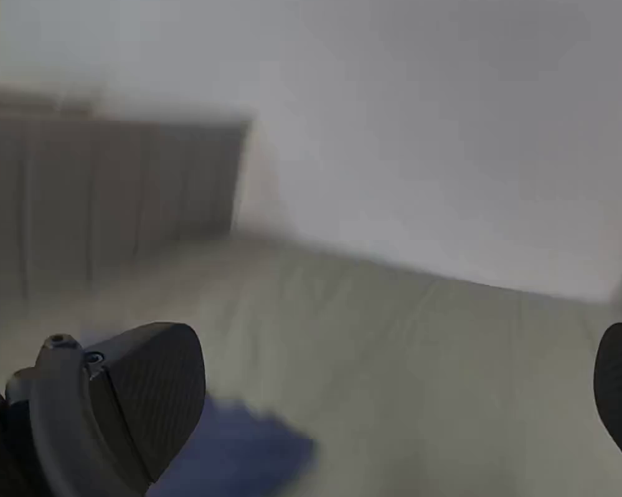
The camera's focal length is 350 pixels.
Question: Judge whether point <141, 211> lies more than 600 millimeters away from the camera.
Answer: yep

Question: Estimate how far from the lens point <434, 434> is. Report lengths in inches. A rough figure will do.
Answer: 19 inches

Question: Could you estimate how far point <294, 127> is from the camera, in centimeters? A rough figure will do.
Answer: 116 centimeters

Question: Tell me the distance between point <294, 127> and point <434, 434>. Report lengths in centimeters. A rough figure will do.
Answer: 100 centimeters

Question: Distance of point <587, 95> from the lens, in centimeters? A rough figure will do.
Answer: 78 centimeters

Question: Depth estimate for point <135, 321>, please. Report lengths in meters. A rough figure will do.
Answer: 0.72 meters

